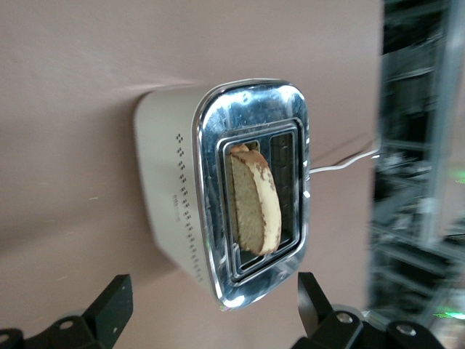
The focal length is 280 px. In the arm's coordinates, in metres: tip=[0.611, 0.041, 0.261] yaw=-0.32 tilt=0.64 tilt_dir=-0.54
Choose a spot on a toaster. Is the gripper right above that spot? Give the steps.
Toaster: pixel (174, 196)
Going straight down, the gripper lands at: (106, 182)
Offset right in the picture: about 0.044 m
Offset up in the picture: about 0.002 m
Picture right, in the arm's axes = (cos(yaw), sin(yaw)) = (cos(-0.32), sin(-0.32)) = (0.949, -0.315)
Picture up, in the arm's axes = (-sin(yaw), cos(yaw)) = (0.315, 0.949)
Move = offset right * picture right + offset up * picture up = 0.044 * (0.949, -0.315) + 0.002 * (0.315, 0.949) = (0.042, -0.012) m
Target = tip + move = (0.611, 0.041) + (0.042, -0.012) = (0.653, 0.029) m
Length of the move = sqrt(0.042^2 + (-0.012)^2) = 0.044 m
Lined up (within 0.02 m)? 0.044 >= 0.02, so no
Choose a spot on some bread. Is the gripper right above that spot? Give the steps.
Bread: pixel (256, 207)
Going straight down, the gripper lands at: (106, 182)
Offset right in the picture: about 0.081 m
Offset up in the picture: about 0.008 m, after correcting for the viewing angle (in raw pixels, the point is below the landing spot)
Picture right, in the arm's axes = (cos(yaw), sin(yaw)) = (cos(-0.32), sin(-0.32)) = (0.949, -0.315)
Picture up, in the arm's axes = (-sin(yaw), cos(yaw)) = (0.315, 0.949)
Move = offset right * picture right + offset up * picture up = 0.081 * (0.949, -0.315) + 0.008 * (0.315, 0.949) = (0.079, -0.018) m
Target = tip + move = (0.611, 0.041) + (0.079, -0.018) = (0.690, 0.023) m
Length of the move = sqrt(0.079^2 + (-0.018)^2) = 0.081 m
Lined up (within 0.02 m)? 0.081 >= 0.02, so no
